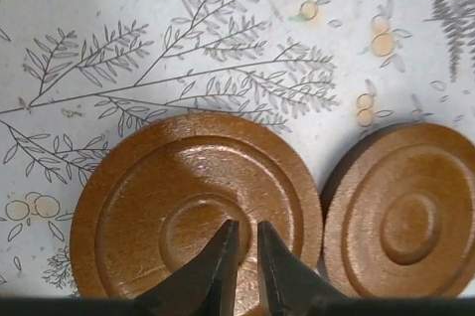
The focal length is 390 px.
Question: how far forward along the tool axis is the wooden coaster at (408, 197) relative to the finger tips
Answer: ~4.1 centimeters

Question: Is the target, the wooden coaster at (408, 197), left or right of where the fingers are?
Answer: Right

